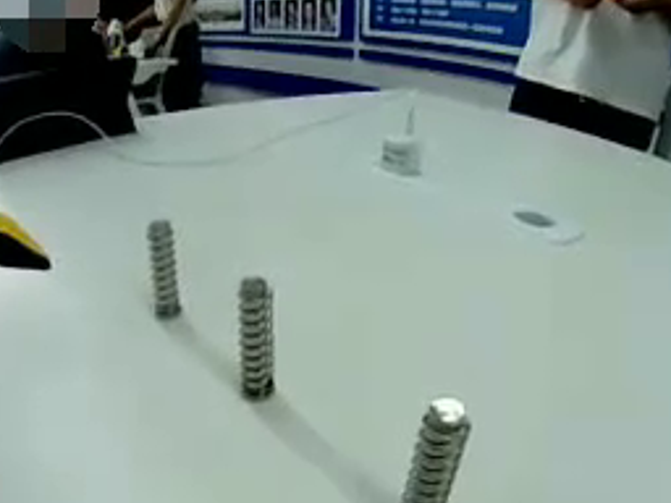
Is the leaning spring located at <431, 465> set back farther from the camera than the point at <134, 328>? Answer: no
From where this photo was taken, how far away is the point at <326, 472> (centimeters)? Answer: 20.9 centimeters
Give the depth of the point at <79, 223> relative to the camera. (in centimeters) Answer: 44.6 centimeters
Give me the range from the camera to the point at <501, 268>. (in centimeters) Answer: 39.5 centimeters
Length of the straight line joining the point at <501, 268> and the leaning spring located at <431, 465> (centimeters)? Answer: 25.4 centimeters
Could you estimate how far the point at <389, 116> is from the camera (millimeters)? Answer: 937 millimeters
